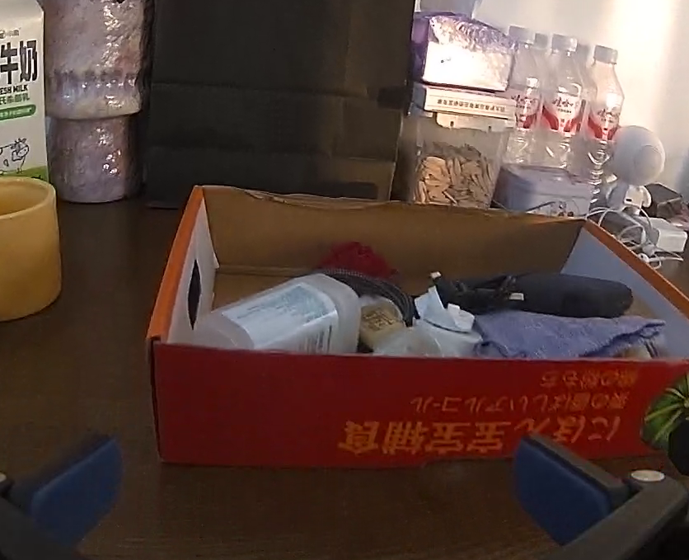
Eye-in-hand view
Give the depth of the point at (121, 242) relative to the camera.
about 52.8 centimetres

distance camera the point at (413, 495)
about 28.9 centimetres

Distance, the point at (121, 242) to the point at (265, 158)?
about 17.5 centimetres

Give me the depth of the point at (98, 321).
about 40.2 centimetres

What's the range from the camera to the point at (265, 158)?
about 62.0 centimetres

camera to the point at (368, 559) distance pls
about 24.9 centimetres

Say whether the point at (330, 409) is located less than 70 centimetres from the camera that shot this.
yes

